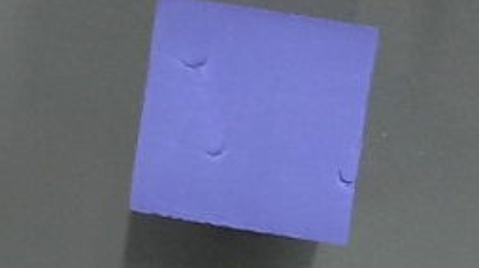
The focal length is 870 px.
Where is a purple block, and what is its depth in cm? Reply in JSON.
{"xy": [253, 119], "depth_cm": 23.8}
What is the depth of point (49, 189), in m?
0.305
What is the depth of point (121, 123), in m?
0.302
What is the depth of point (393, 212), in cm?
29.7
